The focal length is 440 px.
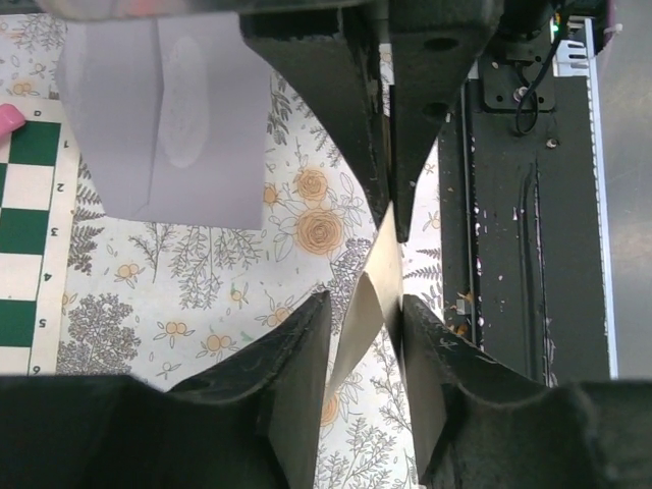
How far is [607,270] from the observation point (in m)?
0.380

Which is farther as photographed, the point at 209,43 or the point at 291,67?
the point at 209,43

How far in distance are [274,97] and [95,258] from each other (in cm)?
20.3

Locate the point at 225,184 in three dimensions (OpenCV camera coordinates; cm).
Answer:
(-8.3, -5.0, 37.9)

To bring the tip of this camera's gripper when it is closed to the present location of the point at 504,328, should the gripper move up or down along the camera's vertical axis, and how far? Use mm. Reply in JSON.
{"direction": "down", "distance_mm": 55}

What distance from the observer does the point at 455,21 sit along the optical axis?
0.264 feet

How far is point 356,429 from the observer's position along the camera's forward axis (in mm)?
367

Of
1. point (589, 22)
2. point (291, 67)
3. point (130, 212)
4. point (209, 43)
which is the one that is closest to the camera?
point (291, 67)

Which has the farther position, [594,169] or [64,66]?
[594,169]

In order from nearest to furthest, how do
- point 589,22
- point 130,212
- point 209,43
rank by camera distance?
point 209,43, point 130,212, point 589,22

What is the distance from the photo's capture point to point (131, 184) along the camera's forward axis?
14.96 inches

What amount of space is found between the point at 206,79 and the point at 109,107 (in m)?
0.081

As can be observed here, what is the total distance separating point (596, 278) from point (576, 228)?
0.050 meters

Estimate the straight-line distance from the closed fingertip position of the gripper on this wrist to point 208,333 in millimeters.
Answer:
257

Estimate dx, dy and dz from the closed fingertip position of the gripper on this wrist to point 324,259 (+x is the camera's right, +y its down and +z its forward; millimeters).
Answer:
(-13, -7, 233)

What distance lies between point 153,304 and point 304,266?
128 millimetres

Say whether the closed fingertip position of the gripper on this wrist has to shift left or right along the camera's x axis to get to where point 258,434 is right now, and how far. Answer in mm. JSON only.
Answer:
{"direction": "left", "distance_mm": 22}

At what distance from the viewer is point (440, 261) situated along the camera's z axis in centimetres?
38.0

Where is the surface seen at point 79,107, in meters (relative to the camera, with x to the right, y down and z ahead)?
(-0.196, -0.110, 0.370)

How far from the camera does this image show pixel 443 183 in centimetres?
39.4

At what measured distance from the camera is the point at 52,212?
38.2 cm

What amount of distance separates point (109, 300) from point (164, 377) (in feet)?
0.256

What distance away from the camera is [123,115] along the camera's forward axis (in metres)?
0.370

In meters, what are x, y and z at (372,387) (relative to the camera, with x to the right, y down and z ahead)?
(0.040, 0.123, 0.371)

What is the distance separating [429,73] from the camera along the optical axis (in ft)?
0.338

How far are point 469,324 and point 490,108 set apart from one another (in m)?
0.199
